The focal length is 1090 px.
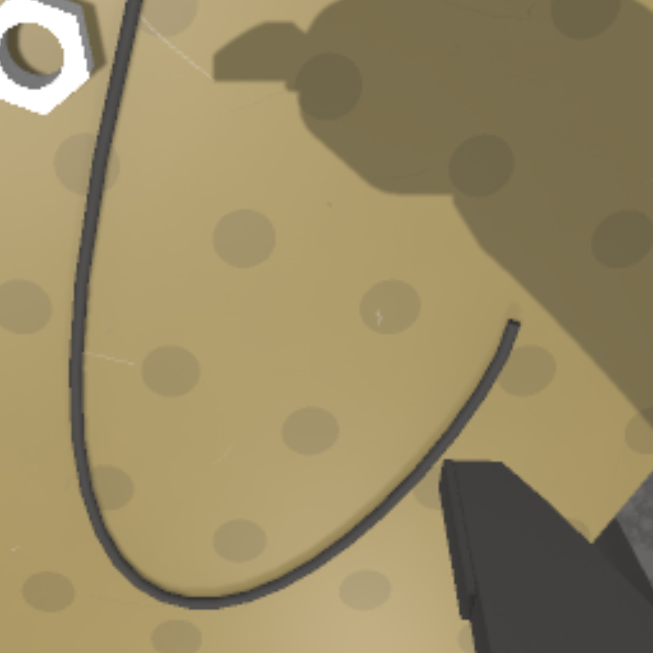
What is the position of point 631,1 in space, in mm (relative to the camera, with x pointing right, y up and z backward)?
(95, 102, -358)

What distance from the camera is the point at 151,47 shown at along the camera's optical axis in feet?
1.144

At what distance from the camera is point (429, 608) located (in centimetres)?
46.8

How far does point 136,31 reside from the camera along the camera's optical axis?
34.6 cm

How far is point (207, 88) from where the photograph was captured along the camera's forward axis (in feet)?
1.170

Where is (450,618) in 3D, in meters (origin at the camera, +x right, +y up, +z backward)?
(0.053, -0.126, -0.472)

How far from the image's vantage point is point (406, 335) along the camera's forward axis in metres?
0.406

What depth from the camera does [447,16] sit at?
35.4cm

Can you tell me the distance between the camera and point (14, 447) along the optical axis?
412mm

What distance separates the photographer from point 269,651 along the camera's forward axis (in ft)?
1.549
